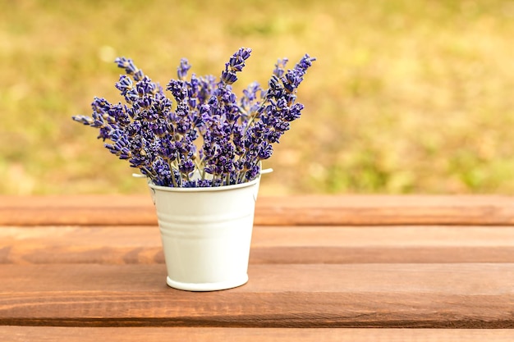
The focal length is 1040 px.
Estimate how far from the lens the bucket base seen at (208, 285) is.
71.6 cm
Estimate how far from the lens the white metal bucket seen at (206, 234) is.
71.3 cm
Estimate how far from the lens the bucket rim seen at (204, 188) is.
69.9 cm
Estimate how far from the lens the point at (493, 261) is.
77.1 cm
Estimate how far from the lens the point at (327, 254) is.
79.1 cm
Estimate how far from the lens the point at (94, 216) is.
92.9 cm
